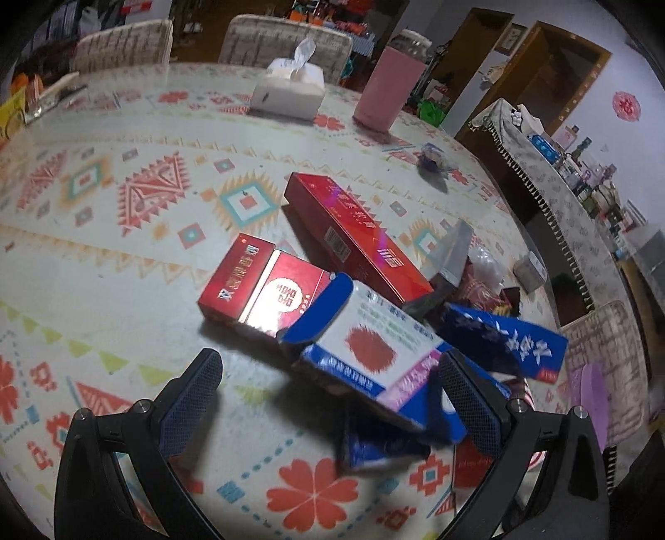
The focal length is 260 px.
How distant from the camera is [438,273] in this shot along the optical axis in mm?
158

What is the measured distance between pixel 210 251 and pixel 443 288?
0.537 ft

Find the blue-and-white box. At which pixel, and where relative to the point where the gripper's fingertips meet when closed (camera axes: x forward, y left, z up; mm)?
(370,345), offset (-20, -18, 4)

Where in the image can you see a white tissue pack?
(289, 89)

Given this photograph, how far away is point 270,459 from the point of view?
0.375 ft

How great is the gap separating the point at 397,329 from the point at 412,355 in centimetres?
1.4

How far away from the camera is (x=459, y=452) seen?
0.460 feet

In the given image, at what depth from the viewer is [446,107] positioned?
98.70 inches

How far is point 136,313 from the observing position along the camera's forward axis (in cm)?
12.6

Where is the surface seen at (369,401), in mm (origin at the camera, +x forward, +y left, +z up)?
(99, -16, -54)

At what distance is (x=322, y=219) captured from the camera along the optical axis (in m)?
0.175

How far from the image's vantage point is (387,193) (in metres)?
0.277

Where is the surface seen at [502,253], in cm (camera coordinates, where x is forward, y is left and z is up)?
(31.8, -25.5, 3.4)

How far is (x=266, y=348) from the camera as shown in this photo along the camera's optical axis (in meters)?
0.147

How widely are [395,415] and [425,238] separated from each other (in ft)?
0.666

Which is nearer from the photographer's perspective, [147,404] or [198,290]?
[147,404]

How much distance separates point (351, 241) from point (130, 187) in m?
0.203

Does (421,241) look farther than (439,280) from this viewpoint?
Yes

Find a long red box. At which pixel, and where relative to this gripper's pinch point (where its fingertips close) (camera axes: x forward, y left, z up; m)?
(358,237), offset (0.031, -0.017, 0.060)

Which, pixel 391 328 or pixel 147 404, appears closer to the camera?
pixel 147 404
